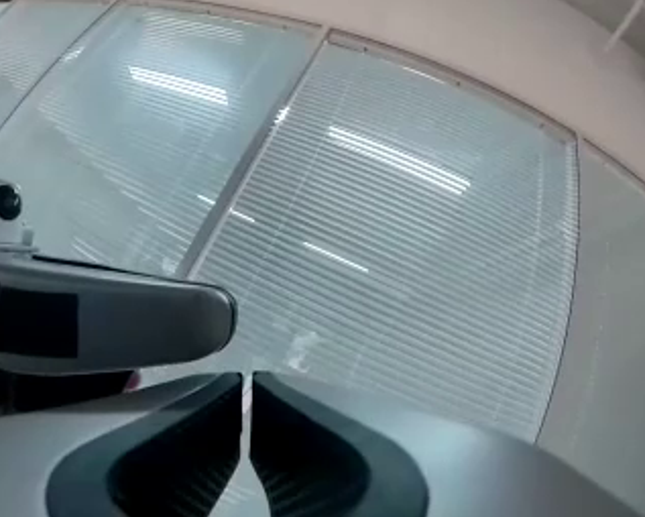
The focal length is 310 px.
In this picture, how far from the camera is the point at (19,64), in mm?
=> 776 mm.
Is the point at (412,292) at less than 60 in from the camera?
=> Yes.
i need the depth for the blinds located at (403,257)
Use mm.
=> 856 mm.
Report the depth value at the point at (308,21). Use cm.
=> 96.7 cm.
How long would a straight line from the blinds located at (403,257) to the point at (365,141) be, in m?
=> 0.365 m.
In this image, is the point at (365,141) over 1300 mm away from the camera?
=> No.
